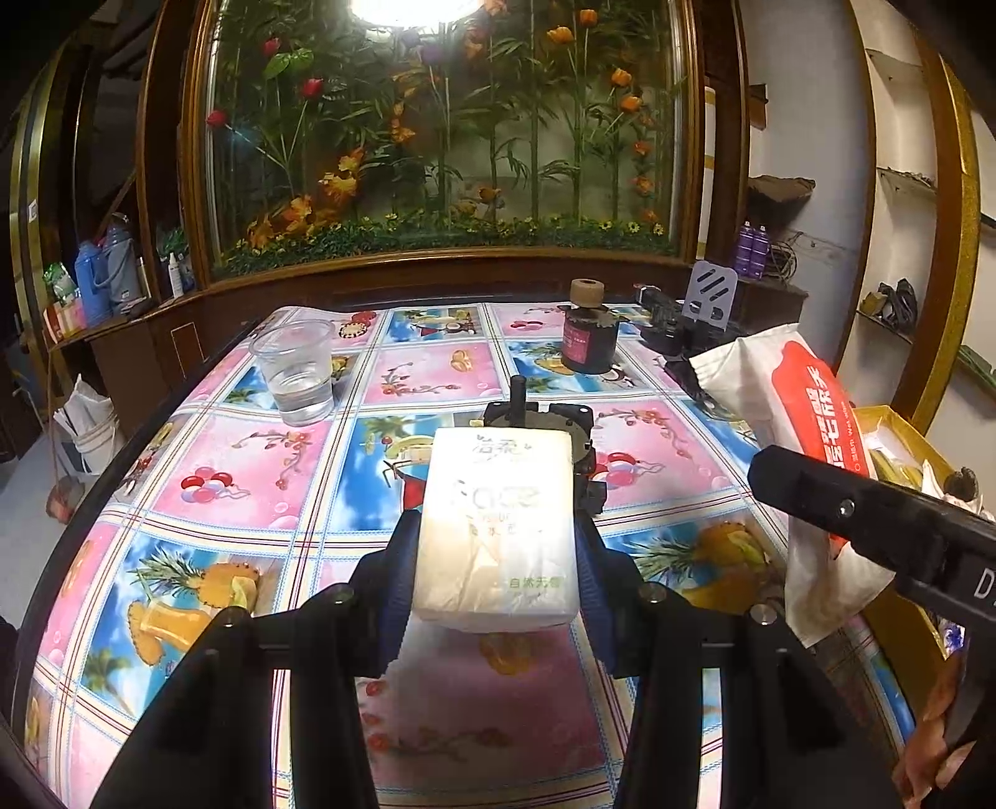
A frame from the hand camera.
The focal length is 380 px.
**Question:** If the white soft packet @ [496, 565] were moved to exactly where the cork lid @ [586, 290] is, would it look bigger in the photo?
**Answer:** no

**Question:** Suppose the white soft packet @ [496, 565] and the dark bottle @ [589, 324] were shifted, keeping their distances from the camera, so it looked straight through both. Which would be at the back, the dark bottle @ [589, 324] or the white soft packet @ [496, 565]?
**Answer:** the dark bottle

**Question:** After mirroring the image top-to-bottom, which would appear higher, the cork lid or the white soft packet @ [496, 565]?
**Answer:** the white soft packet

